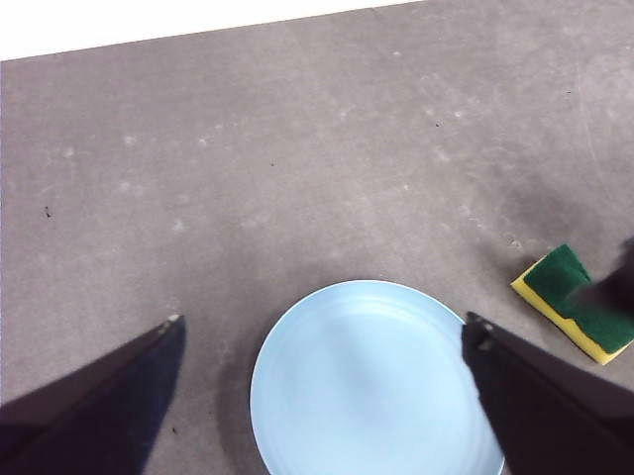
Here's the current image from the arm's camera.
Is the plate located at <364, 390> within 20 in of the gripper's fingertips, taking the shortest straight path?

Yes.

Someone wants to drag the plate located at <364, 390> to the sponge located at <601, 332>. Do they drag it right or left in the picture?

Right.

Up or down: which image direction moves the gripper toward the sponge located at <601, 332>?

Down.

